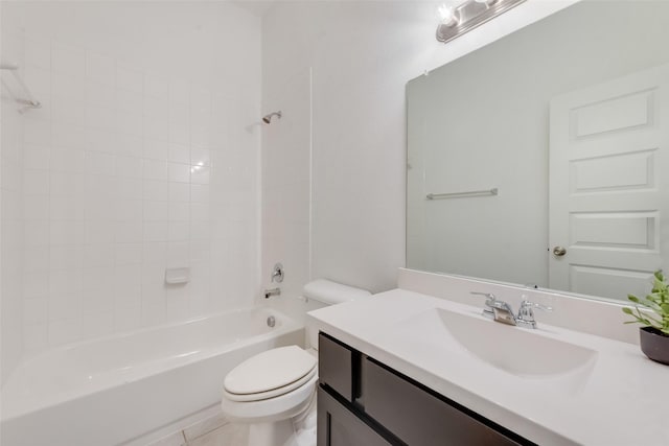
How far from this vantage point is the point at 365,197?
1.40m

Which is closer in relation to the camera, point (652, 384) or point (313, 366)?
point (652, 384)

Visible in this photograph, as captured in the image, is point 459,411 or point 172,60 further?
point 172,60

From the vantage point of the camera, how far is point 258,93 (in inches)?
89.8

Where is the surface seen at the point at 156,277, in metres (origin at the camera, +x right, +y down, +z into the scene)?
(-1.24, 0.38, 1.81)

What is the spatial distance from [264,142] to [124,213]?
1.13 metres

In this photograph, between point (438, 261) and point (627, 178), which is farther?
point (438, 261)

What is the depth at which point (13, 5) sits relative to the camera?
1.32 metres

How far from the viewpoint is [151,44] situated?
178cm

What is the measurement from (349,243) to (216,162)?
1.32 meters

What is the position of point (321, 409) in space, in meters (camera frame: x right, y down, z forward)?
(-0.04, 0.57, 0.80)

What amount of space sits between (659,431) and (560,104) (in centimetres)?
82

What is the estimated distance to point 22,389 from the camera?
47.2 inches

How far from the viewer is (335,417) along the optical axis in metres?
0.74

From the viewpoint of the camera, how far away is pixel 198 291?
196cm

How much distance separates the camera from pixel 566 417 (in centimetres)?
39

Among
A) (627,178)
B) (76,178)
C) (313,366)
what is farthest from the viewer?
(76,178)

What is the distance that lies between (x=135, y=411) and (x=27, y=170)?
4.57ft

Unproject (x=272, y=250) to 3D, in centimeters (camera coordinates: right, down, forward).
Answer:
(-51, 22, 214)

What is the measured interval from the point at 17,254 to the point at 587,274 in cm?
242

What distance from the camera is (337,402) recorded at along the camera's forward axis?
0.73m

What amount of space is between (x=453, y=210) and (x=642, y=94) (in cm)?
58

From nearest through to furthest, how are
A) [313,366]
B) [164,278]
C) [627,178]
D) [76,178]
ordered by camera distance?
[627,178] < [313,366] < [76,178] < [164,278]
